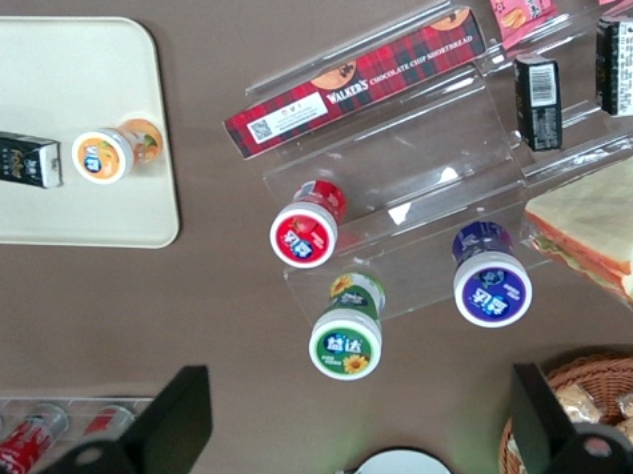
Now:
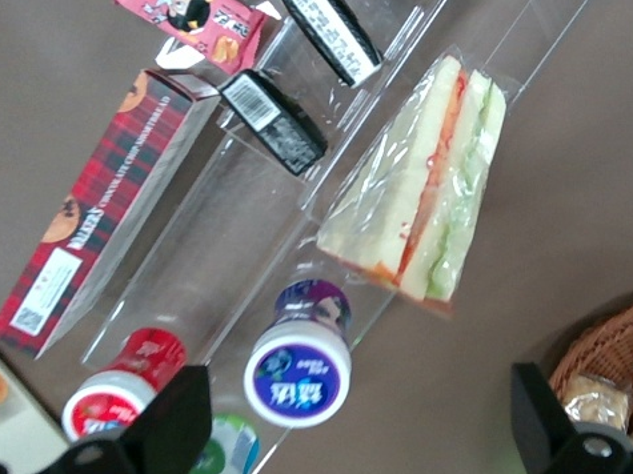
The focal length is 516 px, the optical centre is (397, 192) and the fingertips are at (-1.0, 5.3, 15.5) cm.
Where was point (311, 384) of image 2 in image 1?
[501, 301]
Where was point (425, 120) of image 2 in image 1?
out of view
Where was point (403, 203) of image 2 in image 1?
out of view
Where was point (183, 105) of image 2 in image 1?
[477, 49]
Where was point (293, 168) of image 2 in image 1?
[536, 145]
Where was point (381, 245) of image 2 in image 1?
[630, 250]
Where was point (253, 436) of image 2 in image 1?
[384, 301]
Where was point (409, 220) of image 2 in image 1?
out of view
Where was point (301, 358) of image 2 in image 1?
[508, 283]
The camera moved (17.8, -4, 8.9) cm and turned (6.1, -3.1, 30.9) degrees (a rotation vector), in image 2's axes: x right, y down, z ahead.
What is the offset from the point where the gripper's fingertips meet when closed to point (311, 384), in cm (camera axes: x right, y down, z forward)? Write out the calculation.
Same point in image 1: (501, 301)
Lens distortion: small
Without the rotation = (501, 301) rotated by (-6.1, 3.1, -30.9) degrees = (590, 279)
Parallax in x = 590 - 311 = 279 px
Pixels from centre = 590 - 397 = 193 px
Depth = (focal length × move right - pixels from centre × move ahead) / parallax = (516 × 17.8 - 193 × 8.9) / 279 = (9184.8 - 1717.7) / 279 = 7467.1 / 279 = 26.8 cm
Right of the camera = (x - centre x) × depth / focal length = (311 - 397) × 26.8 / 516 = -4.5 cm
Down from the camera = (y - centre y) × depth / focal length = (384 - 192) × 26.8 / 516 = 10.0 cm
Offset = (right, down, depth) - fingertips = (-4.5, 10.0, 26.8) - (-1.0, 5.3, 15.5) = (-3.5, 4.7, 11.3) cm
Between the fingers? no
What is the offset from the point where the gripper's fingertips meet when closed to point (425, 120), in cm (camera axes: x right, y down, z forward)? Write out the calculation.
Same point in image 1: out of view, so can't triangulate
Depth by eye ≈ 27.4 cm
Right of the camera = (x - centre x) × depth / focal length = (425 - 397) × 27.4 / 516 = 1.5 cm
Down from the camera = (y - centre y) × depth / focal length = (120 - 192) × 27.4 / 516 = -3.8 cm
Offset = (right, down, depth) - fingertips = (1.5, -3.8, 27.4) - (-1.0, 5.3, 15.5) = (2.5, -9.1, 11.9) cm
Between the fingers? no
